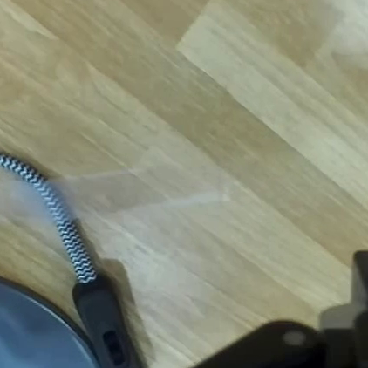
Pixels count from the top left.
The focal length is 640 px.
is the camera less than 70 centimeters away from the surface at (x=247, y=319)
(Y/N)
Y
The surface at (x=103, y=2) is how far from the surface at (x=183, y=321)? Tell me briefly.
Around 14.6 centimeters, point to point.
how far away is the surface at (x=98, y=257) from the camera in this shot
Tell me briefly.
29.6 centimeters or so.
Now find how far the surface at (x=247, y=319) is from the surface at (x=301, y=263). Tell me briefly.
3.9 centimeters or so.
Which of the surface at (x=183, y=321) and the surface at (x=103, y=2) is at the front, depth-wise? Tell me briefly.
The surface at (x=103, y=2), I think.
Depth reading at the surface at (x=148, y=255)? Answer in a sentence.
I'd estimate 29.3 centimeters.
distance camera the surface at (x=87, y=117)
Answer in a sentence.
It's roughly 27.4 centimeters from the lens.
